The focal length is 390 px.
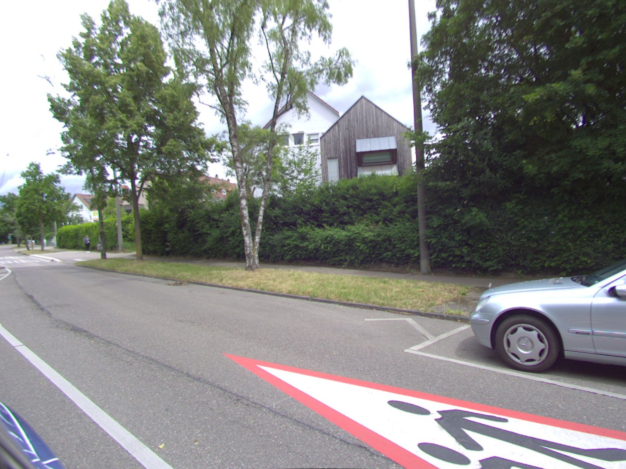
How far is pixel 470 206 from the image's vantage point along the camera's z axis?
11.1 m

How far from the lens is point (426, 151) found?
38.5 ft

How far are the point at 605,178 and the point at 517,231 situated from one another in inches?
90.4

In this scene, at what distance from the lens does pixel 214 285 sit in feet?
40.7

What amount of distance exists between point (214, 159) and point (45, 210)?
33.8 m

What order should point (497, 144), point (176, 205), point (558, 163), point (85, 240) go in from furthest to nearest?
point (85, 240) → point (176, 205) → point (497, 144) → point (558, 163)

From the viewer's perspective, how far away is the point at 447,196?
11523 mm

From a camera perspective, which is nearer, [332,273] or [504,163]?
[504,163]

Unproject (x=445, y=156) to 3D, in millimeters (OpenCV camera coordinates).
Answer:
(3816, -2193, 11084)

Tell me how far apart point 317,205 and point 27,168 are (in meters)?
44.2

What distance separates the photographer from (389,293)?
8670mm

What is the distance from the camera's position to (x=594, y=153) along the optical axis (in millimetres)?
8739

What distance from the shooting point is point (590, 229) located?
9185 mm

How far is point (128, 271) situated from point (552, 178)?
17.1 m

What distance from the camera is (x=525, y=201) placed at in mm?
10111

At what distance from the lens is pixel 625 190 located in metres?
8.54

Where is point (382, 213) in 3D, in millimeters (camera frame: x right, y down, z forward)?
(2494, -738, 13870)

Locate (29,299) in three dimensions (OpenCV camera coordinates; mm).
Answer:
(-7403, 1667, 10525)

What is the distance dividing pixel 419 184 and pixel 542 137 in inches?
135

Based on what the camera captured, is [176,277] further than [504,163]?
Yes

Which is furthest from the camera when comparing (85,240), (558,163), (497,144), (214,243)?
(85,240)

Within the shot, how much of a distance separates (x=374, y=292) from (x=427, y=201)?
4592 millimetres

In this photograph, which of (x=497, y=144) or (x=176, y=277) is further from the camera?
(x=176, y=277)
